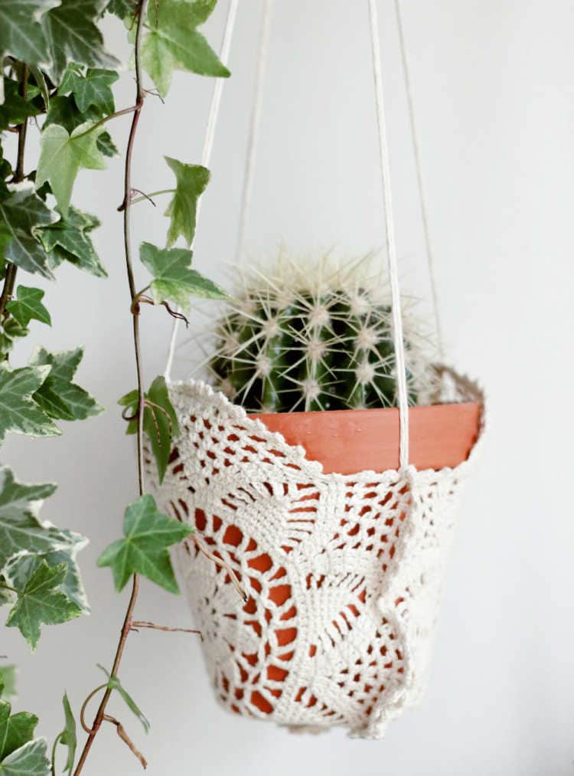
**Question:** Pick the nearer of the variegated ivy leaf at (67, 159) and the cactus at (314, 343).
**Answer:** variegated ivy leaf

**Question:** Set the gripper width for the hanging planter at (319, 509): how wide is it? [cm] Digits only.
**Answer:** 12.1

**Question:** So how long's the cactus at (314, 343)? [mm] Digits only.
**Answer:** 93

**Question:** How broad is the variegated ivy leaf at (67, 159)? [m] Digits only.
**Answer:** 0.026

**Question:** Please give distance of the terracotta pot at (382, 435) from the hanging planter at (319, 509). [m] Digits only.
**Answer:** 0.039

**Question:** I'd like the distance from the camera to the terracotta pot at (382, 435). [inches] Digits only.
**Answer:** 19.0

